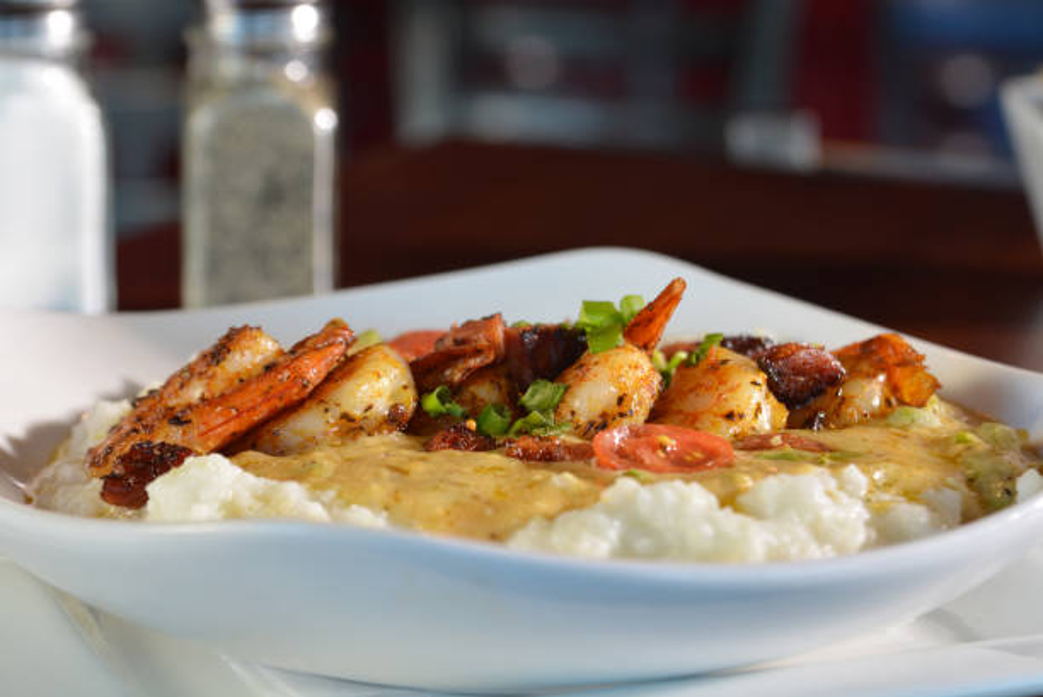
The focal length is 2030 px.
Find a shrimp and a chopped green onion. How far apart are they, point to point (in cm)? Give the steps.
Shrimp: at (210, 406), depth ≈ 45.5 cm
Chopped green onion: at (607, 321), depth ≈ 48.1 cm
Gap in the image plane ≈ 9.2 cm
Depth gap = 48.1 − 45.5 = 2.6 cm
Distance = √(gap in the image plane² + depth gap²) = √(9.2² + 2.6²) = 9.6 cm
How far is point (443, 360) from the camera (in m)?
0.475
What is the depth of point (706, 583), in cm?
35.9
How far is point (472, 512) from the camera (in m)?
0.394
